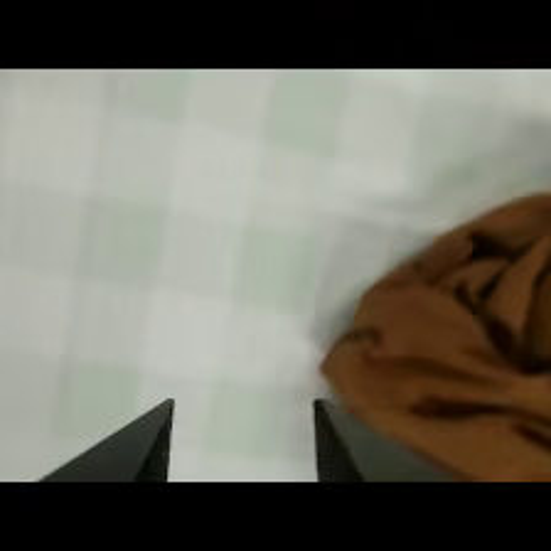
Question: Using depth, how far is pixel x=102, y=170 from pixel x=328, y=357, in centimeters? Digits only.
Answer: 15.3

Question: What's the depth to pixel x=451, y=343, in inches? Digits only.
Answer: 11.8

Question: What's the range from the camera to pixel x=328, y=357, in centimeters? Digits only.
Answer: 30.5

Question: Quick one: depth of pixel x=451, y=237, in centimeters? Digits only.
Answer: 30.9

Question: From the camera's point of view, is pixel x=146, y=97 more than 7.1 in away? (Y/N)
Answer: Y

